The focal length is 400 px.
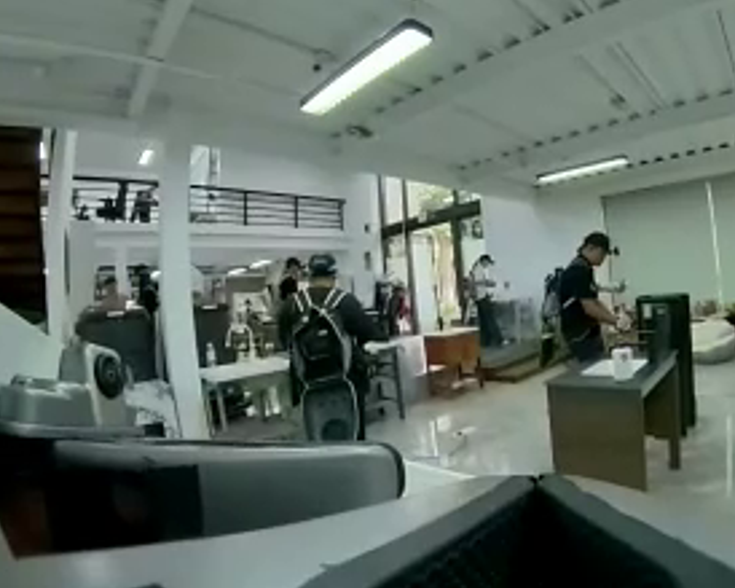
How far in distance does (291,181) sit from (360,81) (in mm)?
3501

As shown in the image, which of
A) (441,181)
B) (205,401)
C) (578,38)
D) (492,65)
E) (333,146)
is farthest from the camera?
(441,181)

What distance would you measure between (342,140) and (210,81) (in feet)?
5.146

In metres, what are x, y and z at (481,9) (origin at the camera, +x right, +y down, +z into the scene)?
(0.573, -1.770, 2.154)

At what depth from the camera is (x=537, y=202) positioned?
4.698 m

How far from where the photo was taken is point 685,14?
5.016ft

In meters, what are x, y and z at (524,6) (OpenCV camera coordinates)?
(0.825, -1.793, 2.061)

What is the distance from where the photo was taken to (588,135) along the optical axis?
381.6 cm

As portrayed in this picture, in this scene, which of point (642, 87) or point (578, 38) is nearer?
point (578, 38)

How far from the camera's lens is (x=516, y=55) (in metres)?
2.464

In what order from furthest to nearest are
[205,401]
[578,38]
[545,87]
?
[205,401], [545,87], [578,38]

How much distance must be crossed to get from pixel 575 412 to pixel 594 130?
3.507 metres

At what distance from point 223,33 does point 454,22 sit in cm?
152.6

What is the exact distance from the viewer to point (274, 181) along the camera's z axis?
19.728 ft

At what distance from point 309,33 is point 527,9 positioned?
143.1 cm

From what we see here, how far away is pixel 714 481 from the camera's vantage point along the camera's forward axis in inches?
60.94

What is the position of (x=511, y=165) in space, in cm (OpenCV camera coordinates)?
(164.1, -157.2, 454.6)

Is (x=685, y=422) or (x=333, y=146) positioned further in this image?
(x=333, y=146)

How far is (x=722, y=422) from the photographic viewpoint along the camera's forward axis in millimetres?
2168

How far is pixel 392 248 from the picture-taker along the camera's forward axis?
5.381 m

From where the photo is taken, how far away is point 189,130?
364.3 centimetres

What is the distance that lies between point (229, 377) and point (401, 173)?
2.881 m
